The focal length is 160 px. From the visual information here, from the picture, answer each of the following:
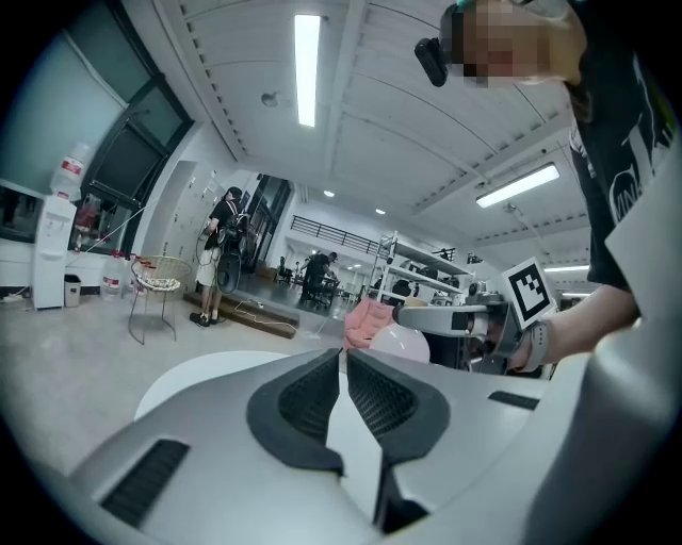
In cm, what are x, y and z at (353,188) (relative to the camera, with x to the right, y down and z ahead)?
(20.9, -164.7, 296.0)

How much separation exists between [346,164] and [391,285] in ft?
8.34

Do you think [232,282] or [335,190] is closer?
[232,282]

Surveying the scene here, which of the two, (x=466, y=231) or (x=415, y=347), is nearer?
(x=415, y=347)

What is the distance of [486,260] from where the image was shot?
351.9 centimetres

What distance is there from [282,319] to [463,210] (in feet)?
12.33

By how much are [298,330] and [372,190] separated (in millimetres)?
2950

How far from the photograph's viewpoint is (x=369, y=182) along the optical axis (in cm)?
277.3

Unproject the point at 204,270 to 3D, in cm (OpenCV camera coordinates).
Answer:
(-164.0, -1.5, 156.2)

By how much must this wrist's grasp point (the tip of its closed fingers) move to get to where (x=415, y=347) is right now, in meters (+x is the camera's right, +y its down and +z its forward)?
(0.081, 0.039, 0.067)

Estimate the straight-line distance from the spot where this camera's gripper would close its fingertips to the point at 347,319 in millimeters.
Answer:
1898

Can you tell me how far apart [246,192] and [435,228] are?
15.095 feet

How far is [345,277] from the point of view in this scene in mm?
5076

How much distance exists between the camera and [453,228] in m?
3.27

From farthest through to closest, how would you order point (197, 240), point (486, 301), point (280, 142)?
point (280, 142) → point (197, 240) → point (486, 301)

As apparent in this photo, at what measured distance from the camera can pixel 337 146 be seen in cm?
208.9

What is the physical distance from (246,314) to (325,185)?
2.66 metres

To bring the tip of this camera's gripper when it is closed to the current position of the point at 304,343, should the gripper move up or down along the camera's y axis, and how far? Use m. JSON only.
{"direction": "down", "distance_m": 0.948}

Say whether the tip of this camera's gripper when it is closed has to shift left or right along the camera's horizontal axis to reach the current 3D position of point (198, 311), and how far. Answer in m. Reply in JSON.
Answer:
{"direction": "left", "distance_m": 1.972}

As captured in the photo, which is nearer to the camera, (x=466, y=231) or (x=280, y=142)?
(x=280, y=142)

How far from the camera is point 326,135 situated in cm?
190.3

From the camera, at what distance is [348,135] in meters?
1.84

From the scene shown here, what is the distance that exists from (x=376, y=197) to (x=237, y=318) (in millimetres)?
3239

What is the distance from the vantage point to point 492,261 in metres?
3.50

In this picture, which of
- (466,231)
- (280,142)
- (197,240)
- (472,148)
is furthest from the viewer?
(466,231)

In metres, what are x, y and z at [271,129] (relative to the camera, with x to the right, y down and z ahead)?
(-1.113, -2.234, 1.893)

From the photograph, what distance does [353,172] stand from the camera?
2.63m
